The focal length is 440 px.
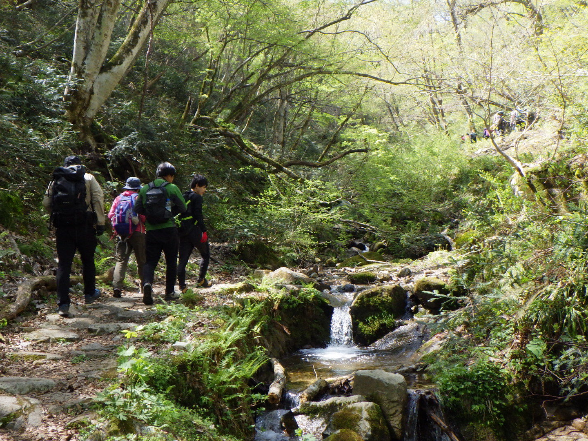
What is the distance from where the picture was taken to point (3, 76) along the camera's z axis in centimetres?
894

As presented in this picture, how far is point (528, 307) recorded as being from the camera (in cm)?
619

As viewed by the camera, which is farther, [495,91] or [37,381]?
[495,91]

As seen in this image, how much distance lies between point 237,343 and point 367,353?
11.6 feet

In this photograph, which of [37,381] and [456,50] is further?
[456,50]

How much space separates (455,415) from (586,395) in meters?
1.69

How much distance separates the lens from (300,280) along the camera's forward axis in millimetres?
9382

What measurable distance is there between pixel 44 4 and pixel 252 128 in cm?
1202

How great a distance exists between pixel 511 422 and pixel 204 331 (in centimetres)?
397

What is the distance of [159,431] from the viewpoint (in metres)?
3.07

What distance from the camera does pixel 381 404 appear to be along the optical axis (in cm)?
544

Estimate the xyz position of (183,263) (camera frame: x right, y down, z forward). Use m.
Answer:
(-1.75, 0.68, 6.91)

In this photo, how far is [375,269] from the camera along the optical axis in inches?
525

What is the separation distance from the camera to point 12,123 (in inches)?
301

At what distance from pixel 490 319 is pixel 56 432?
19.0 ft

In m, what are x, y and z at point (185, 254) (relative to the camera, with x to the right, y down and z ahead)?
(-1.72, 0.53, 6.93)

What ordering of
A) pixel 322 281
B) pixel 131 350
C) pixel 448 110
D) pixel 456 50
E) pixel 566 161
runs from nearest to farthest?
pixel 131 350 → pixel 566 161 → pixel 322 281 → pixel 456 50 → pixel 448 110

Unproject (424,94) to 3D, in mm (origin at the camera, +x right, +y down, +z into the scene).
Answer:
(3651, -3567, 12959)

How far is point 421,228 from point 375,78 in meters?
6.54

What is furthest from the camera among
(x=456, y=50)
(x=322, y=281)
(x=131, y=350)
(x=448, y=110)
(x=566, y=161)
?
(x=448, y=110)

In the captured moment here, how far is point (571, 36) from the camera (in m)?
10.7

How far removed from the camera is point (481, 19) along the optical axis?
15.4 meters

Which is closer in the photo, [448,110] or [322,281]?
[322,281]
